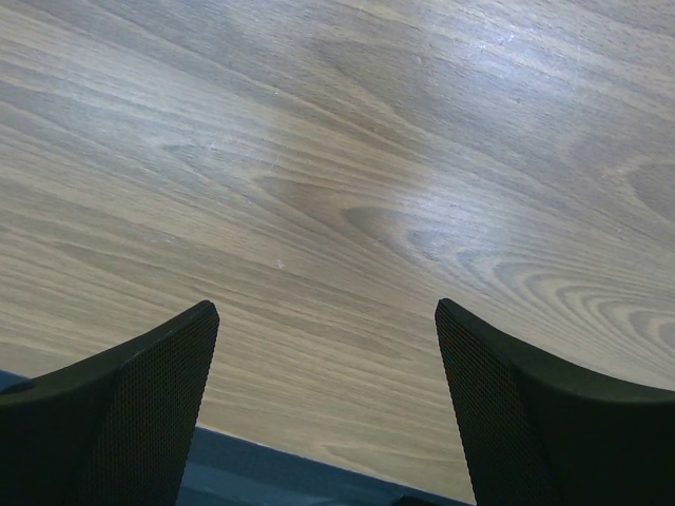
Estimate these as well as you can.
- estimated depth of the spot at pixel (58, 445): 2.6 inches
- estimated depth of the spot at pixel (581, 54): 6.9 inches
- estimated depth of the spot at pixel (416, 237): 8.5 inches
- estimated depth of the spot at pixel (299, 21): 6.8 inches
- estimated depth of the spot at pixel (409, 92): 7.2 inches
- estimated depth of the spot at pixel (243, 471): 12.1 inches
